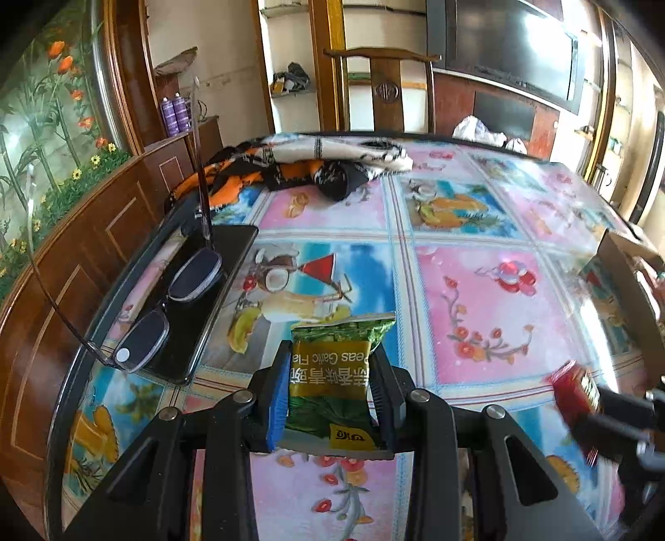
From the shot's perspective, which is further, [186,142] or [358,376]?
[186,142]

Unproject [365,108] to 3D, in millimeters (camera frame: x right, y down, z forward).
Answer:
(187, -943, 1168)

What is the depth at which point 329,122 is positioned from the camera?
3.740 feet

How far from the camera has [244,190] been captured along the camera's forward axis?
0.304 meters

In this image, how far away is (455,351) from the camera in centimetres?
14.2

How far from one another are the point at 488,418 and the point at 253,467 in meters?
0.114

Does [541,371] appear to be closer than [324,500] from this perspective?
No

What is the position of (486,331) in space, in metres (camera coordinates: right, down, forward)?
(0.105, 0.035, 0.149)

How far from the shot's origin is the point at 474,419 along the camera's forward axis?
6.6cm

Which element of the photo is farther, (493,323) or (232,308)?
(232,308)

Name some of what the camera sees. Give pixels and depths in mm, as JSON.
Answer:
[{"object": "black tablet", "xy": [216, 300], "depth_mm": 174}, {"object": "patterned cloth", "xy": [316, 167], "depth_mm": 291}, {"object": "green garlic-pea packet", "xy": [333, 383], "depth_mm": 95}]

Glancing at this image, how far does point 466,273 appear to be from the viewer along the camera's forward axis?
185mm

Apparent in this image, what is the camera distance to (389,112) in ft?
2.652

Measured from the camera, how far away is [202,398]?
13.0 centimetres

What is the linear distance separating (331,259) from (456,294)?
10.2 cm

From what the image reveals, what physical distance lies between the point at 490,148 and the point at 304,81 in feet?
3.420

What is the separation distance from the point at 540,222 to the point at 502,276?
0.474ft

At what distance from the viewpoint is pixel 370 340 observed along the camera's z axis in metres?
0.102
